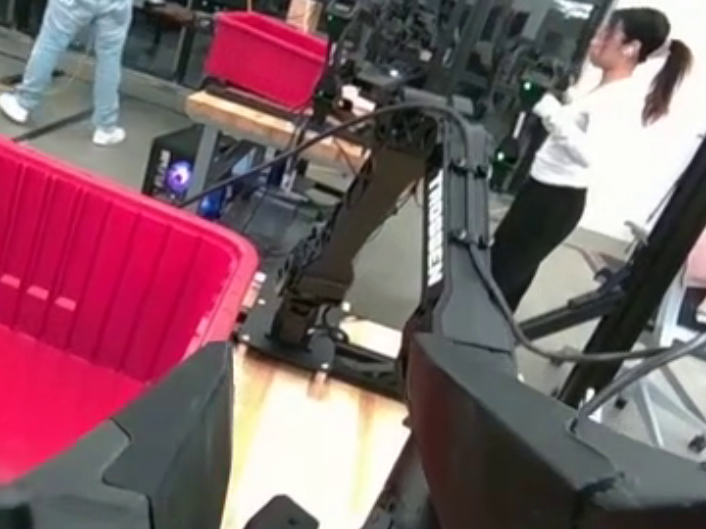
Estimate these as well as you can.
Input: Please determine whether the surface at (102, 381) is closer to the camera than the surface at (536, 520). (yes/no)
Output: No
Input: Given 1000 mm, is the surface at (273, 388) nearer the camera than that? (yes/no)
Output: Yes
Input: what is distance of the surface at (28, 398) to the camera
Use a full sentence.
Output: In this image, the depth of the surface at (28, 398) is roughly 594 mm.
